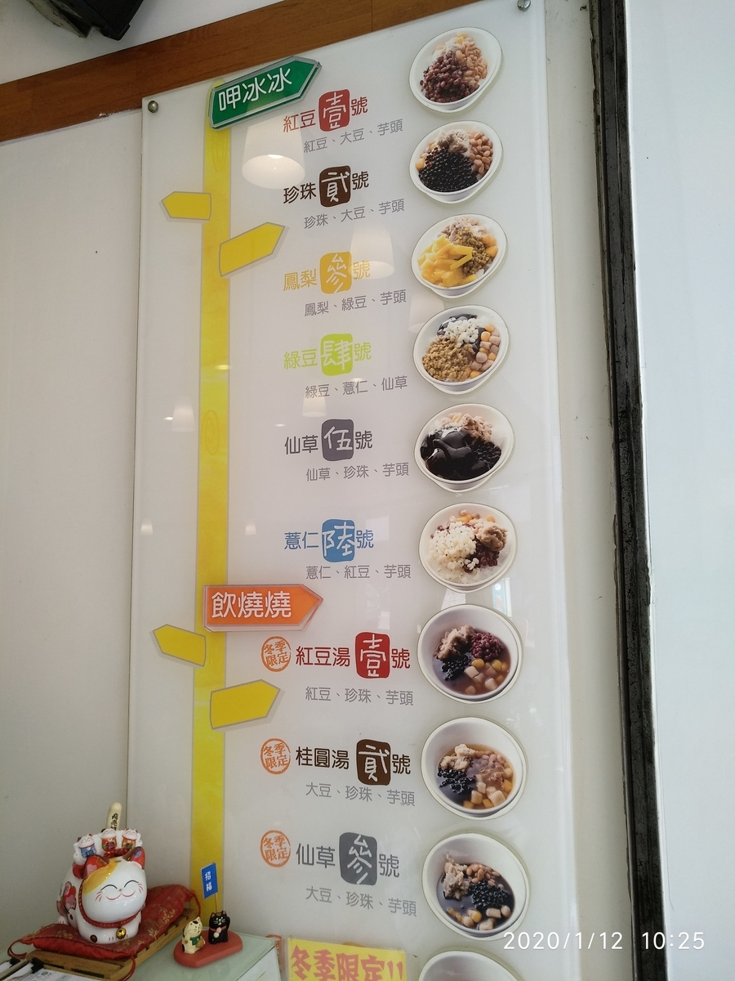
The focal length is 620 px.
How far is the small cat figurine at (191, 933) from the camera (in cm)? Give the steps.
Edges: (189, 921), (194, 953)
Actual span ≈ 4.4 cm
Span in the image = √((194 − 189)² + (953 − 921)²) = 32 px
Depth = focal length × actual span ÷ span in the image = 620 × 4.4 ÷ 32 = 85.2 cm
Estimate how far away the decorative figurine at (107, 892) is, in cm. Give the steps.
Edges: (97, 854), (97, 943)
Actual span ≈ 12.3 cm
Span in the image = 943 − 854 = 89 px
Depth = focal length × actual span ÷ span in the image = 620 × 12.3 ÷ 89 = 85.7 cm
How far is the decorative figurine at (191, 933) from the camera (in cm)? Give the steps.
Edges: (193, 919), (193, 953)
Actual span ≈ 4.7 cm
Span in the image = 953 − 919 = 34 px
Depth = focal length × actual span ÷ span in the image = 620 × 4.7 ÷ 34 = 85.7 cm
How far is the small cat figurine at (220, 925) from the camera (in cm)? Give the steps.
Edges: (221, 910), (219, 943)
Actual span ≈ 4.6 cm
Span in the image = √((221 − 219)² + (943 − 910)²) = 33 px
Depth = focal length × actual span ÷ span in the image = 620 × 4.6 ÷ 33 = 86.4 cm
